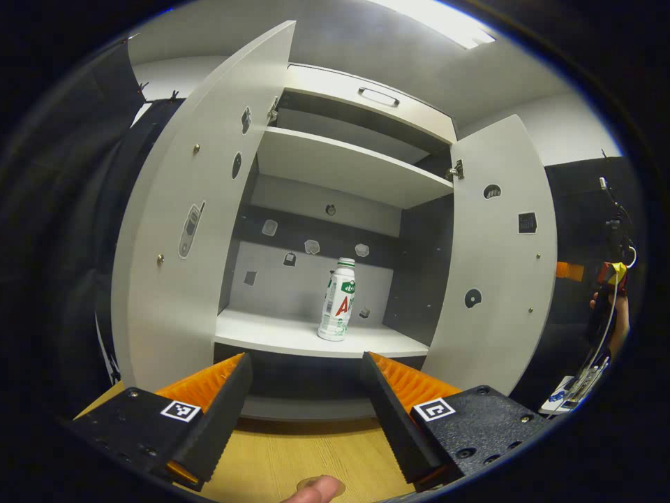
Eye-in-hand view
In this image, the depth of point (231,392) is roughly 8.8 centimetres.
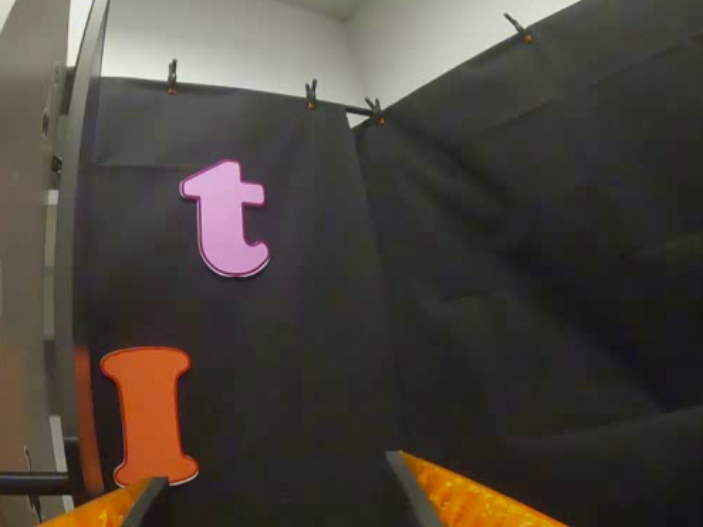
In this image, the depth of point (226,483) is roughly 81.5 centimetres.
